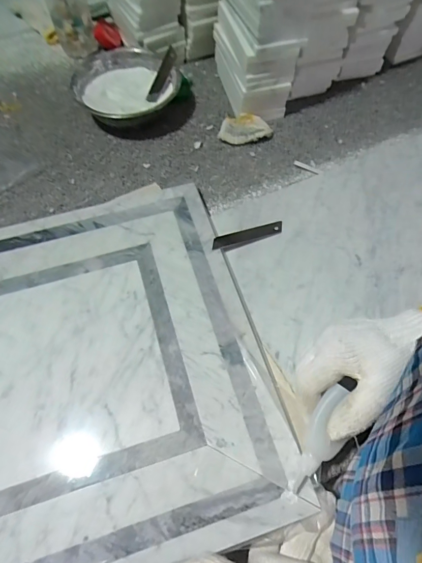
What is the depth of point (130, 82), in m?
0.55
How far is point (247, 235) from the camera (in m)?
0.46
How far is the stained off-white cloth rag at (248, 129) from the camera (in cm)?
56.0
